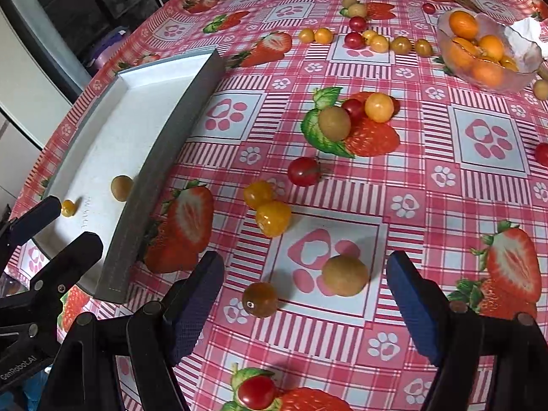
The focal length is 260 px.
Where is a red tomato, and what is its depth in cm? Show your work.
Location: (304, 171)
Opposite edges: (287, 174), (321, 169)
Span in pixels = sqrt((321 - 287)^2 + (174 - 169)^2) = 34 px
Actual span ≈ 2.4 cm
Depth = focal length * actual span / span in pixels = 260 * 2.4 / 34 = 18.4 cm
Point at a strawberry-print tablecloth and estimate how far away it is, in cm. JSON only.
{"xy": [479, 237], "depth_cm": 14.7}
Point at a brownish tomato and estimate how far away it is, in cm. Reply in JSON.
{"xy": [260, 299], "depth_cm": 14.0}
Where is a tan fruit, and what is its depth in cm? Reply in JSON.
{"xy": [345, 275], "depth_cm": 13.5}
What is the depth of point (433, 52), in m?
0.24
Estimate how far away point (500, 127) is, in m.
0.18
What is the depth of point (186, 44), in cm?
37.1
